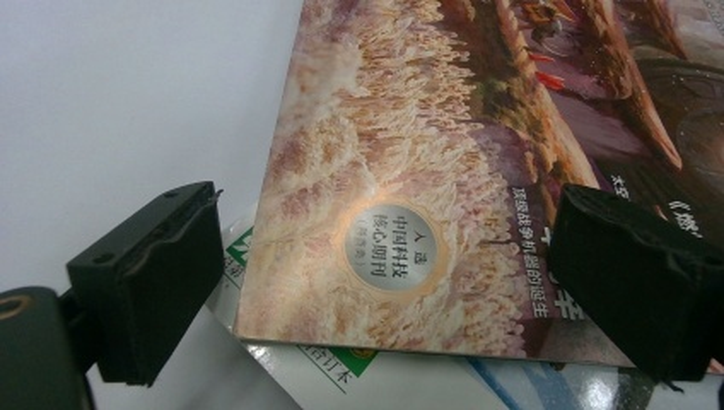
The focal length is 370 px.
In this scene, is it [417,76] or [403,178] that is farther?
[417,76]

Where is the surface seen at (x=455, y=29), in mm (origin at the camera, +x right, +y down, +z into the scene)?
(37, -68, 144)

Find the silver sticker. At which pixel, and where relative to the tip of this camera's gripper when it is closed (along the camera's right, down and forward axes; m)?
(393, 251), offset (-0.001, 0.005, -0.016)

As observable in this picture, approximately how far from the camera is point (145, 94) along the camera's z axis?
0.145 metres

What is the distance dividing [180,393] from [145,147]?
0.085 metres

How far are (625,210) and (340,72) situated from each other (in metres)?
0.093

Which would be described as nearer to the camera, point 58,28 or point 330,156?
point 330,156

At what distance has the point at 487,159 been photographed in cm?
11.5

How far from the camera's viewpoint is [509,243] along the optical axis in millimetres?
102

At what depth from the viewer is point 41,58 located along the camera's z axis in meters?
0.150

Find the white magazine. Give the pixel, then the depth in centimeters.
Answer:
(337, 363), 8.9 centimeters

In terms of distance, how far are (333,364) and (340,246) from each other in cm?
2.9

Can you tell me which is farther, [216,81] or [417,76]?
[216,81]

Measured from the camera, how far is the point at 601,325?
0.252ft

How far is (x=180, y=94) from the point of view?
0.147 meters

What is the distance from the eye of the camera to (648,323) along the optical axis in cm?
6.6

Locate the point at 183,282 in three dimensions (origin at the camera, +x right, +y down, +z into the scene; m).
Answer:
(-0.035, 0.015, 0.073)

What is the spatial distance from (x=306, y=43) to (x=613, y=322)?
0.123 m

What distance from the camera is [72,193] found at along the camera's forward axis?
12.2 cm
